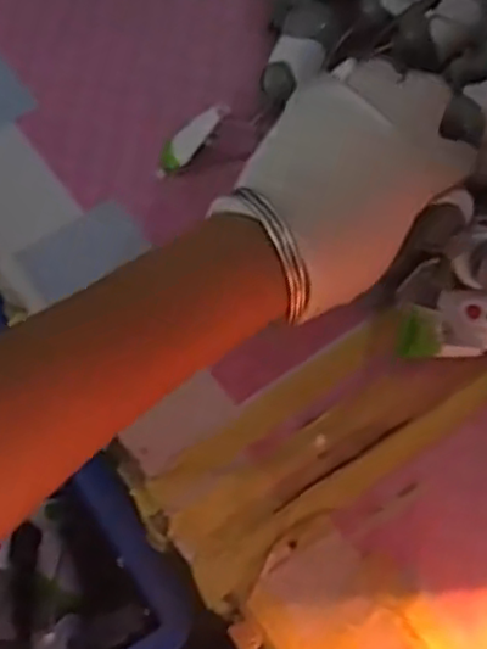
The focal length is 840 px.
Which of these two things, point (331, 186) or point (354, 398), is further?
point (354, 398)

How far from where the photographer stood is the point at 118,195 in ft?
1.642

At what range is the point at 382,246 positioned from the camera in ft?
1.224

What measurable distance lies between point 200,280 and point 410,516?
16.7 centimetres

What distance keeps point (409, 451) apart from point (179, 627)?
15.0 cm

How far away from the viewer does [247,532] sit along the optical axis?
0.408 meters

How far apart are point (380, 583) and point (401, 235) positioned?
163mm

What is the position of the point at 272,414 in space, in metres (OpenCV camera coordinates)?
(0.015, 0.047, 0.437)

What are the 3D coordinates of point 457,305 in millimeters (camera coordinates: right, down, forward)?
(109, -10, 433)

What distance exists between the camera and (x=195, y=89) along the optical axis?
1.756ft

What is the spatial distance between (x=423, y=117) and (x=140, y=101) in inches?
8.14

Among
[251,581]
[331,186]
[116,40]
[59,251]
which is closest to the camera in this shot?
[331,186]

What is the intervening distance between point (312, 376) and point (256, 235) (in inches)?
4.94

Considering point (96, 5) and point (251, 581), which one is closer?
point (251, 581)

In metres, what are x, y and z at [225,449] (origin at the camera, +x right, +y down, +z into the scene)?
(-0.009, 0.064, 0.429)

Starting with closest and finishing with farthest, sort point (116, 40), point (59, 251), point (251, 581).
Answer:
point (251, 581), point (59, 251), point (116, 40)

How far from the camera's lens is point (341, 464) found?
0.422m

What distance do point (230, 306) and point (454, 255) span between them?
0.137 metres

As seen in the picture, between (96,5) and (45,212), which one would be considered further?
(96,5)

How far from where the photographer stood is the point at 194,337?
33.5 cm

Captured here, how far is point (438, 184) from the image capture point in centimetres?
39.4

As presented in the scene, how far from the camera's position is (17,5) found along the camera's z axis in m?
0.570

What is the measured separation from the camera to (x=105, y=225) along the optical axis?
19.39 inches
